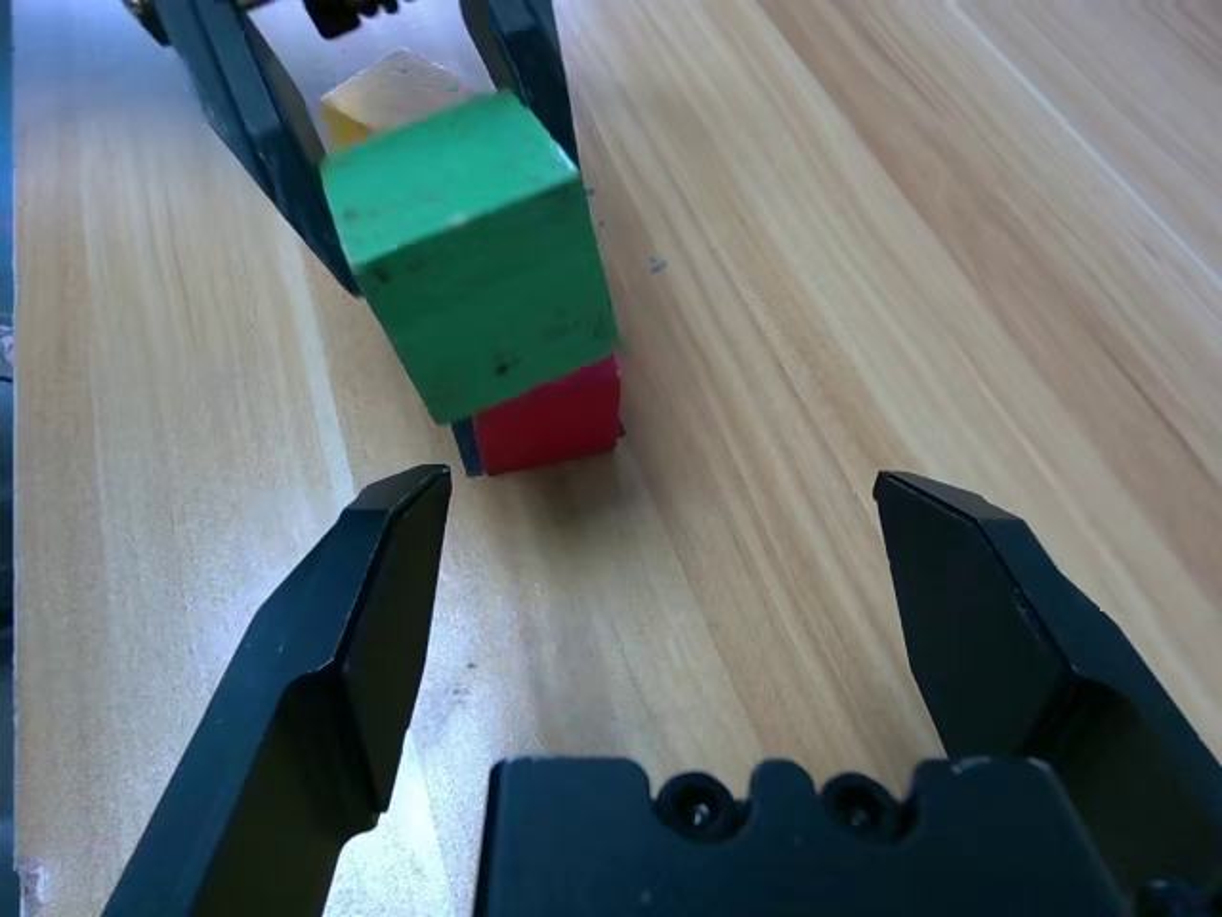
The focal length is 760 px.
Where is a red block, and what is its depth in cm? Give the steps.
Position in the image: (548, 415)
Endpoints: (480, 459), (620, 398)
Size in the image = sqrt((620 - 480)^2 + (459 - 398)^2) = 153 px
True size ≈ 4.3 cm
Depth = focal length * true size / size in the image = 760 * 4.3 / 153 = 21.4 cm
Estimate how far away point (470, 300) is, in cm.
13.0
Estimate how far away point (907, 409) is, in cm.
23.4
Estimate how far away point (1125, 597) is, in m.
0.206
